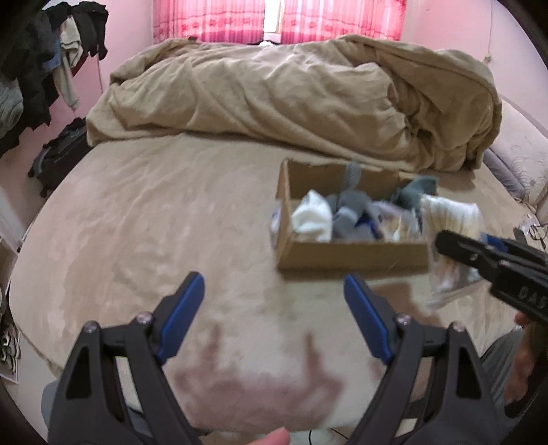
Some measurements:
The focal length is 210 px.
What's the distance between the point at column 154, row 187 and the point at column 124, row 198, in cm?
5.7 cm.
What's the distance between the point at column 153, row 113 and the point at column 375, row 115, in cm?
49.4 cm.
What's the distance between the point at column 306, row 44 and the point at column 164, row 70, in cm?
44.2 cm.
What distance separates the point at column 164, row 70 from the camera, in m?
0.369 m.
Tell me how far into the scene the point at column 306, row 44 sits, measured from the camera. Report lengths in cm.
49.0 cm.
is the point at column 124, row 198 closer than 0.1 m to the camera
No.
